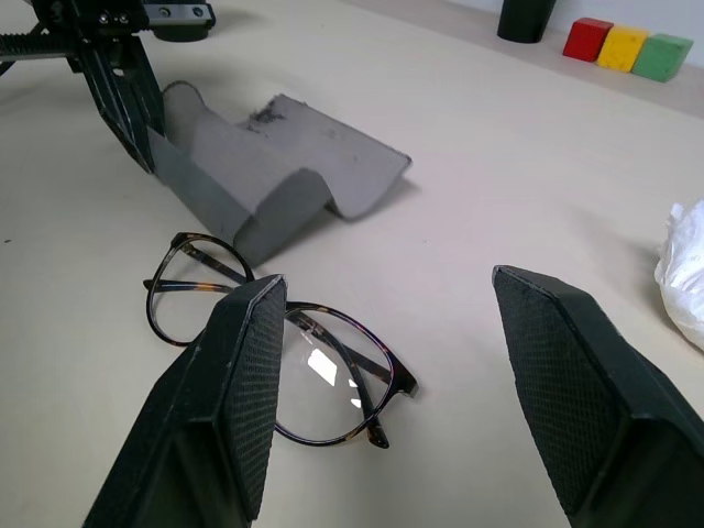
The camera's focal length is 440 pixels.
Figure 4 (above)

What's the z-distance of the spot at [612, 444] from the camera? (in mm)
60
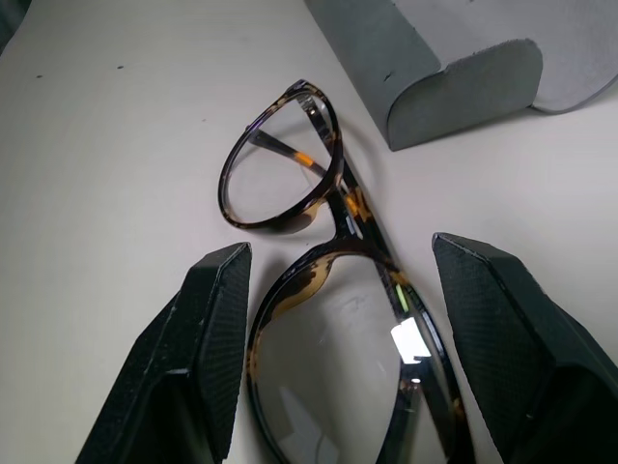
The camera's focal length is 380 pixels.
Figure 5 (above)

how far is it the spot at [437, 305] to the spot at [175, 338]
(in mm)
70
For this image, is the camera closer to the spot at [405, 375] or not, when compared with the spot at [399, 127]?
Yep.
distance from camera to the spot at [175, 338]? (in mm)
63
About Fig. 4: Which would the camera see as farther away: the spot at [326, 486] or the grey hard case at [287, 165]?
grey hard case at [287, 165]
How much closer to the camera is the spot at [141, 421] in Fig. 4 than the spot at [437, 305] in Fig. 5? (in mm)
42
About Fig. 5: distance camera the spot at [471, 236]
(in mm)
115
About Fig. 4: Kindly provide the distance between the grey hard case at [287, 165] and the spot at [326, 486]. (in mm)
150
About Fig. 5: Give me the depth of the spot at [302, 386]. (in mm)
98
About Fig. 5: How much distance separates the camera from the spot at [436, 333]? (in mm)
97
